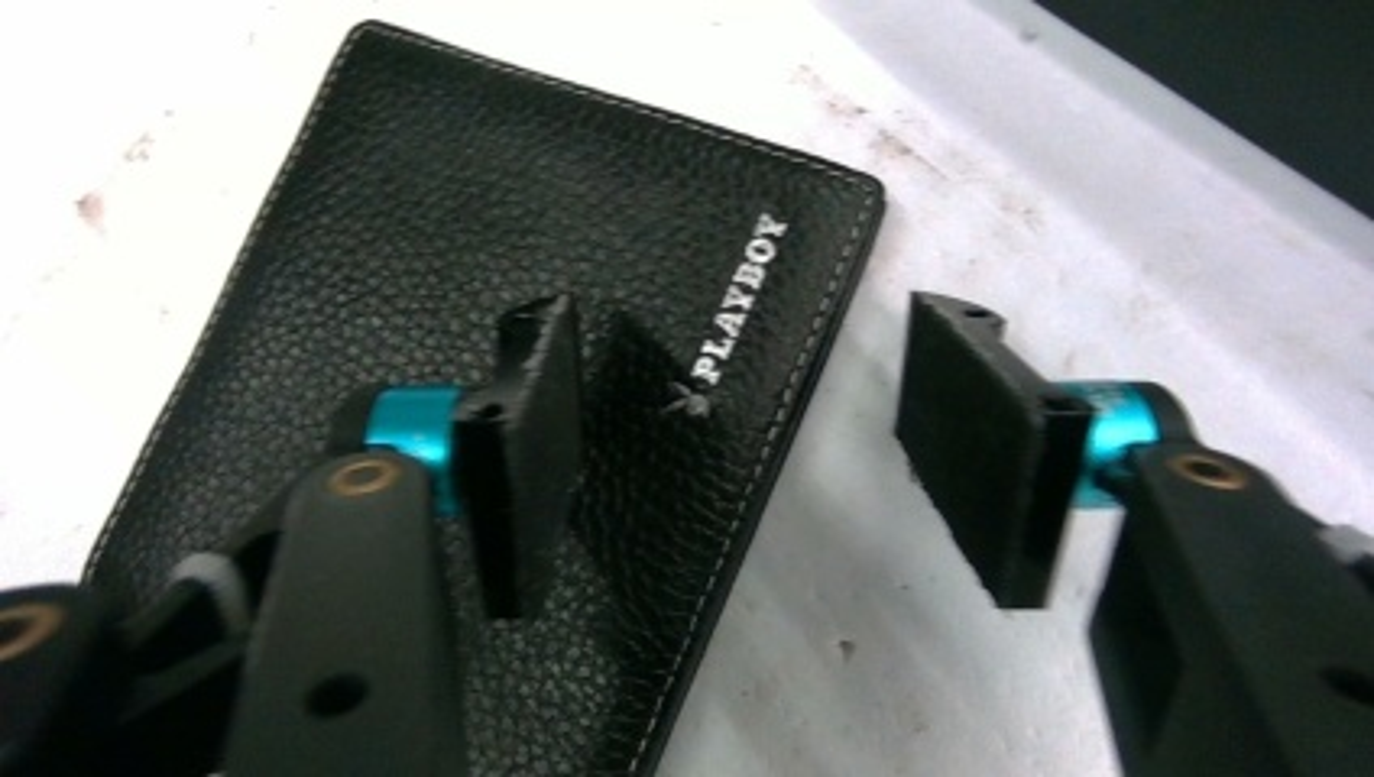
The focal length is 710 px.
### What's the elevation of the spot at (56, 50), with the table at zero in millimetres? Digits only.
0

